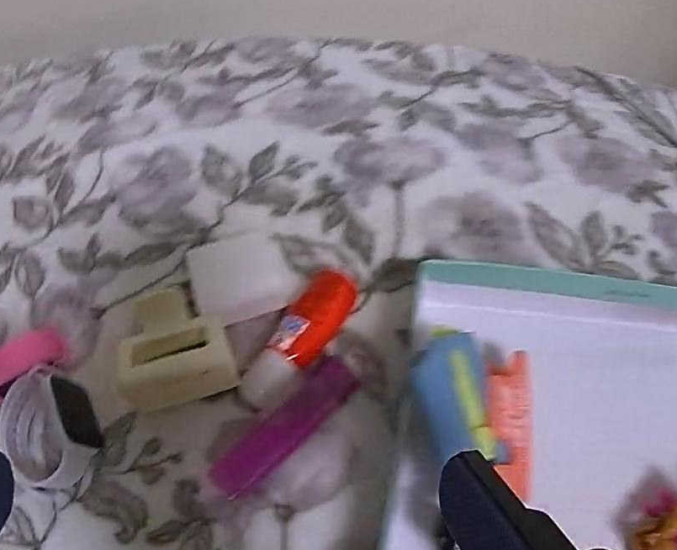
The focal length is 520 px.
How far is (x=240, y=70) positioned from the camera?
1.331 feet

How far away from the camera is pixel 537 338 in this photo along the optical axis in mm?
247

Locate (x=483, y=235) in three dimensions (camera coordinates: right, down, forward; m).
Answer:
(0.084, -0.023, 0.289)

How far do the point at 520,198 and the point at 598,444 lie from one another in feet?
0.503

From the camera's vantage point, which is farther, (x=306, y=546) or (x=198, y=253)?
(x=198, y=253)

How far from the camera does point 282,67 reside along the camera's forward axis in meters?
0.403

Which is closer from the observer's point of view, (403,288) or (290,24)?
(403,288)

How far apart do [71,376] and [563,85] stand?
16.36 inches

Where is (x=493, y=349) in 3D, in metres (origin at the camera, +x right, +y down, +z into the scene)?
(0.077, 0.035, 0.244)

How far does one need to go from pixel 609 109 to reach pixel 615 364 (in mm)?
228

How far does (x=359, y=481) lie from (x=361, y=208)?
0.158 metres

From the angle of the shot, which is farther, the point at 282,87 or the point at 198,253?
the point at 282,87

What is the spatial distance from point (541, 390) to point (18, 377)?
251 millimetres

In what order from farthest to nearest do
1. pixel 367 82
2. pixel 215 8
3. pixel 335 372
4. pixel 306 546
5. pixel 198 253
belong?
pixel 215 8, pixel 367 82, pixel 198 253, pixel 335 372, pixel 306 546

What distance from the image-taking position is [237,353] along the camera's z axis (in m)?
0.250

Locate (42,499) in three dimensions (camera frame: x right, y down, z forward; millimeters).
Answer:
(-137, 109, 201)

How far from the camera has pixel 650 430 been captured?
0.703ft

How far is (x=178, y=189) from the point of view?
0.322m

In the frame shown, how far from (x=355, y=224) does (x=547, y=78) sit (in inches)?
9.21

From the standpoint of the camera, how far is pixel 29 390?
215 millimetres

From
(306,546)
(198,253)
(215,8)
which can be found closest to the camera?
(306,546)

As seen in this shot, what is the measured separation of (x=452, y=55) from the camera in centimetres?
40.4

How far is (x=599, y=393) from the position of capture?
0.227m
